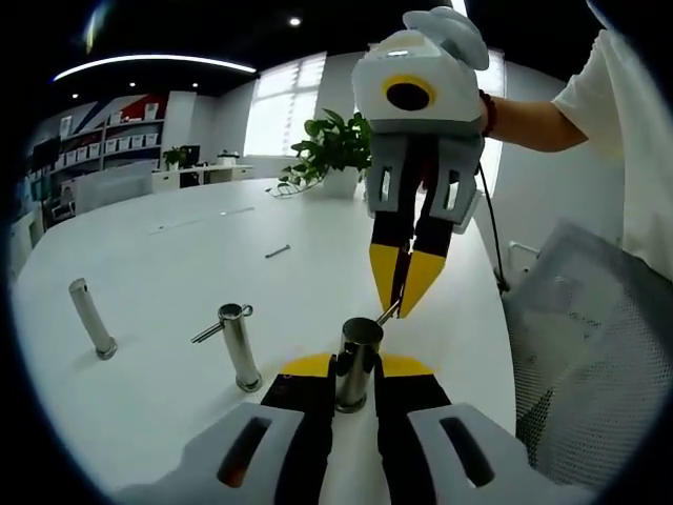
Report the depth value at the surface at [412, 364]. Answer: 9.2 cm
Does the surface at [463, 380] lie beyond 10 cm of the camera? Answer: yep
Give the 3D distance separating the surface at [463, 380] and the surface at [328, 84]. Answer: 332.4 cm
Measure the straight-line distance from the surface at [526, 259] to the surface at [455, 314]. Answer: 181.5 cm
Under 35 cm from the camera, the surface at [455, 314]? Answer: yep
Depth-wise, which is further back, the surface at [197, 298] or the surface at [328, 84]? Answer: the surface at [328, 84]
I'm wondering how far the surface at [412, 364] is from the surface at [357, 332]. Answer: 3.1 cm
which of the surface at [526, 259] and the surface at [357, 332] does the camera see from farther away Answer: the surface at [526, 259]
